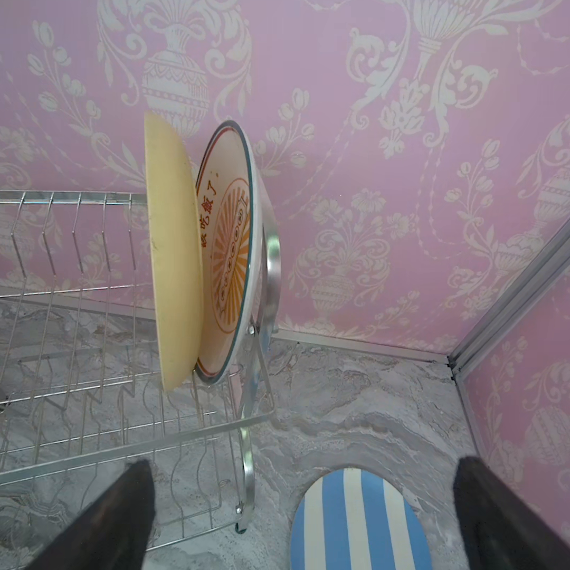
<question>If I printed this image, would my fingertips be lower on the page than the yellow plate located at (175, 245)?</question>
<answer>Yes.</answer>
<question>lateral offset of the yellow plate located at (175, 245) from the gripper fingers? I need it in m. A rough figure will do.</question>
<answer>0.07 m left, approximately.</answer>
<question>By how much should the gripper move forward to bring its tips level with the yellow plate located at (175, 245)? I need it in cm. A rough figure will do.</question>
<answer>About 12 cm along the axis.</answer>
